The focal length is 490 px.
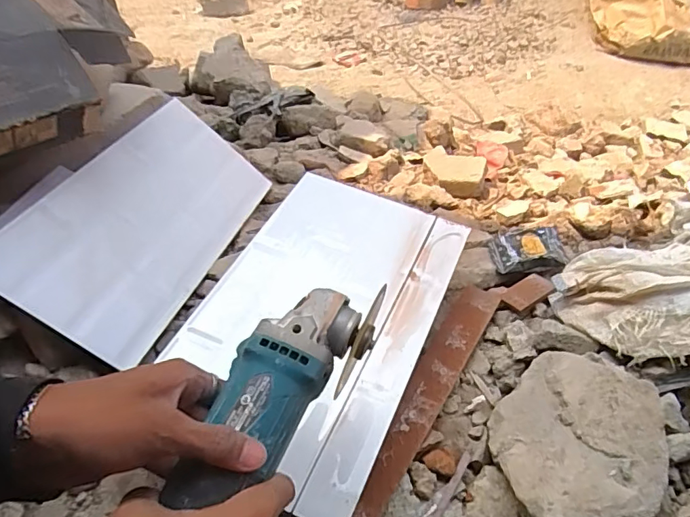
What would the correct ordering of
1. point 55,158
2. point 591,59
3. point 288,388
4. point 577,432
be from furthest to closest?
1. point 591,59
2. point 55,158
3. point 577,432
4. point 288,388

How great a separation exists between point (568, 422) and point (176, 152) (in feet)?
2.083

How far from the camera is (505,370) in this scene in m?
0.599

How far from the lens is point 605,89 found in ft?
4.336

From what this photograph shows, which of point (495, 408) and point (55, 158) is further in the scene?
point (55, 158)

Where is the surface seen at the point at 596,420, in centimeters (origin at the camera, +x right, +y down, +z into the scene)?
(25.1, 16.1, 46.9)

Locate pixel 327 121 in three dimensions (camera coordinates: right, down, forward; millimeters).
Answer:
(-35, -306, 1110)

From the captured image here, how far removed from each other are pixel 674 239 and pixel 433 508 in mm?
457

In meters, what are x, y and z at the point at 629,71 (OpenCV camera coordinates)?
(0.840, -0.551, 1.371)

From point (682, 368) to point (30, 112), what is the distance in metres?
0.756

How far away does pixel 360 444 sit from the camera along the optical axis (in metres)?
0.484

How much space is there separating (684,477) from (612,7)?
4.884ft

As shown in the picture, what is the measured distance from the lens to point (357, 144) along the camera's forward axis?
3.445ft

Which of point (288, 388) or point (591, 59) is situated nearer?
point (288, 388)

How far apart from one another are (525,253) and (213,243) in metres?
0.462

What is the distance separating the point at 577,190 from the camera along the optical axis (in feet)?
3.033

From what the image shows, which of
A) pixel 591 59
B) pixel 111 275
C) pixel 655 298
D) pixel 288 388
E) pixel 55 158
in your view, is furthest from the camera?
pixel 591 59

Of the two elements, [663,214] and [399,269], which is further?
[663,214]

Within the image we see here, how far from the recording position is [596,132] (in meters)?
1.188

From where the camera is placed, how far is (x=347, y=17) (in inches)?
66.47

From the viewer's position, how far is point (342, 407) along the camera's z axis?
0.506 meters

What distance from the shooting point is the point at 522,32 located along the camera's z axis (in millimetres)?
1519

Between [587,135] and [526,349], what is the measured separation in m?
0.810
